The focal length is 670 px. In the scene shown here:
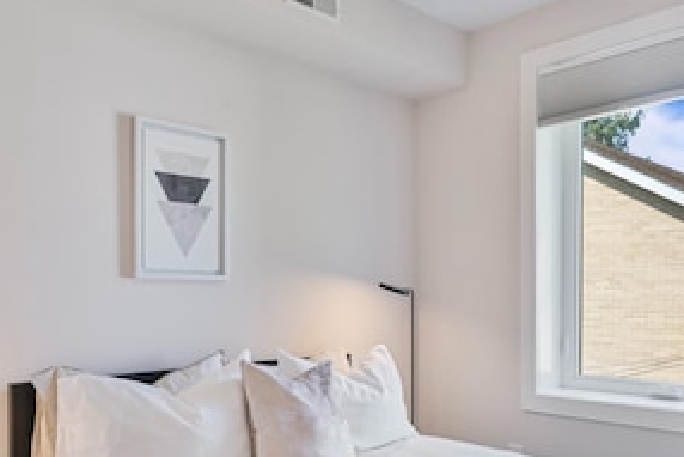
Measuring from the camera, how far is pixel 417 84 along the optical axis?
3.65 m

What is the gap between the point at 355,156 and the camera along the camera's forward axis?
3.56m

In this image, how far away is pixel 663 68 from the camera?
302 cm

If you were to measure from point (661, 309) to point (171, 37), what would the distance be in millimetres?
2447

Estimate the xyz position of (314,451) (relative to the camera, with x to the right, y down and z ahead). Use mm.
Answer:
(-98, 796, 2295)

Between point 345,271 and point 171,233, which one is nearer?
point 171,233

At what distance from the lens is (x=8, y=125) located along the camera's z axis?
7.85ft

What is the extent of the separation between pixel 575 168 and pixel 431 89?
87 cm

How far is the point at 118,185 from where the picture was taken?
8.66 ft

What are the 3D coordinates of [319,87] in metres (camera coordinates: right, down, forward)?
(-0.11, -0.67, 3.42)

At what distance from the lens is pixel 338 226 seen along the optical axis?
11.3 feet

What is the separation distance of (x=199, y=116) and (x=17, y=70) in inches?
28.3

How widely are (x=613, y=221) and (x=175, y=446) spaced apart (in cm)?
231

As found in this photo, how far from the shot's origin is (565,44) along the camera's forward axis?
10.7 feet

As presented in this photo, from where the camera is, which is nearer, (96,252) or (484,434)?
(96,252)

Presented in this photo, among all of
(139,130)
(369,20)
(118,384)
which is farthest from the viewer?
(369,20)

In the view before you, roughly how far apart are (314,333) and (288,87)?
118 cm

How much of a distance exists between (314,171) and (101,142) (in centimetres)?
107

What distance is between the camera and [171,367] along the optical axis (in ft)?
8.87

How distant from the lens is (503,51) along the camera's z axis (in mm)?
3531

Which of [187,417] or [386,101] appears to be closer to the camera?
[187,417]

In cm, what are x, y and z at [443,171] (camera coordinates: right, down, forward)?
(56, -30, 376)

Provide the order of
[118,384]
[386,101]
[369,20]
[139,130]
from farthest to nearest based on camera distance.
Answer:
[386,101] > [369,20] > [139,130] > [118,384]
